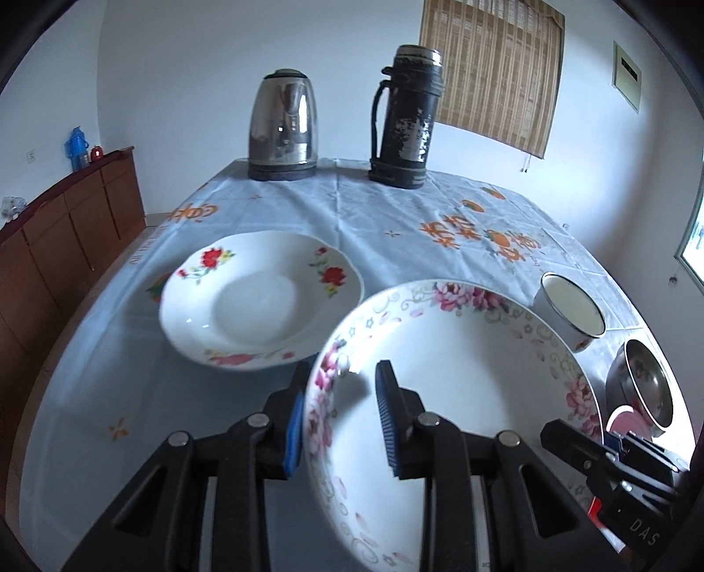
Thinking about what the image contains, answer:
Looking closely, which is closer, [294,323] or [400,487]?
[400,487]

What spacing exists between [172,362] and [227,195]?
1.184 ft

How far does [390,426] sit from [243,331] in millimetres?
168

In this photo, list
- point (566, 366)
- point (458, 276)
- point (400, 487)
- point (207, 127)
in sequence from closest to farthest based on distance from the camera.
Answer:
point (400, 487), point (566, 366), point (458, 276), point (207, 127)

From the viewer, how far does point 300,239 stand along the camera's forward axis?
0.283m

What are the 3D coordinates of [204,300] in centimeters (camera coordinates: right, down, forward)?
(-13.0, 0.0, 22.8)

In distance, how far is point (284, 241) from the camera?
0.282 metres

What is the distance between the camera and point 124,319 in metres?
0.206

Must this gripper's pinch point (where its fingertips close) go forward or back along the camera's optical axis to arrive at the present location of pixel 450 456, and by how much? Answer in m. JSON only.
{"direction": "back", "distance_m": 0.071}

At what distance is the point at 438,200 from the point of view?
1.688 ft

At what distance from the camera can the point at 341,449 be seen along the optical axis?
0.352 ft

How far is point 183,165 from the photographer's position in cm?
161.8

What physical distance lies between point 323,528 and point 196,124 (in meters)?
2.182

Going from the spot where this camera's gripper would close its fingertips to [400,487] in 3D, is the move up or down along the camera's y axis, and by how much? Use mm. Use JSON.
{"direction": "down", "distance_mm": 52}

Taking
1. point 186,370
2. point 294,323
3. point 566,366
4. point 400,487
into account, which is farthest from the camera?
point 294,323

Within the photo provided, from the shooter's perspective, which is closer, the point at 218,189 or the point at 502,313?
the point at 502,313

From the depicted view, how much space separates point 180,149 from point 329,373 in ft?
7.276

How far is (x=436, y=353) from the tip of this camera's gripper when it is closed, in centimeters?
6.1

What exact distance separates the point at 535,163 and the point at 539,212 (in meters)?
1.561

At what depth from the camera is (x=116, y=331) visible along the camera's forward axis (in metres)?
0.195

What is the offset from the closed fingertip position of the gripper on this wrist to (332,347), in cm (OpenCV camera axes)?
(-0.5, -1.4, -1.3)

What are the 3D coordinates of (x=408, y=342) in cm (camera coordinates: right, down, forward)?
(3.7, 2.4, 15.2)

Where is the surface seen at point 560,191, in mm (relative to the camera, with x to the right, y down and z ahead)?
(1922, -973, 1666)

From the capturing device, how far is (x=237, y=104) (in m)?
1.353

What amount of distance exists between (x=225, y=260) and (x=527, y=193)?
7.796 feet

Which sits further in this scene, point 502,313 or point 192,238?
point 192,238

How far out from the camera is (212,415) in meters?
0.159
